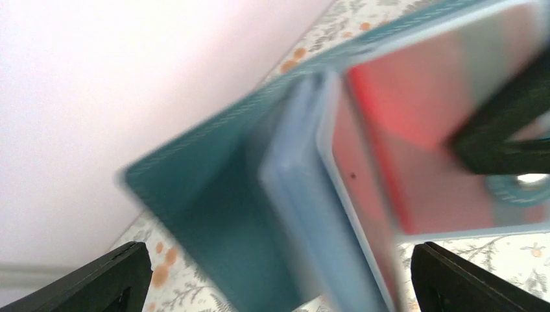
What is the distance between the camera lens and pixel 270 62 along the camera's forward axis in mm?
620

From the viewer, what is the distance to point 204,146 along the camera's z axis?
0.313 ft

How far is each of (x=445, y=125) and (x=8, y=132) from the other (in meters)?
0.523

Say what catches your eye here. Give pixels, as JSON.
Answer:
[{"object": "holder", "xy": [214, 195]}]

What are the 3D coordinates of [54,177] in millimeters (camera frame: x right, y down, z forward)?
(-370, 37, 462)

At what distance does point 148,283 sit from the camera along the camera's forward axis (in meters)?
0.096

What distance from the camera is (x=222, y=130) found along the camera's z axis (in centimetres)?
9.5

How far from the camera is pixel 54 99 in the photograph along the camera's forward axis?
0.401 meters

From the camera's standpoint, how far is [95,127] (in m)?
0.460

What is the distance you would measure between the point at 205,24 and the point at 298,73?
44.7 cm

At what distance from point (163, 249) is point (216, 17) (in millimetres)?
447

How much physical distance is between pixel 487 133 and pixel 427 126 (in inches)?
0.71

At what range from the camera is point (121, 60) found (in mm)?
429

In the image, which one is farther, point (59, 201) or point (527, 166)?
point (59, 201)

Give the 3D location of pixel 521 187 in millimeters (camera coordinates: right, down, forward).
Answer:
(90, 12, 102)

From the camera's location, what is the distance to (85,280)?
66 millimetres

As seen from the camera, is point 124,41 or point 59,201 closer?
point 124,41
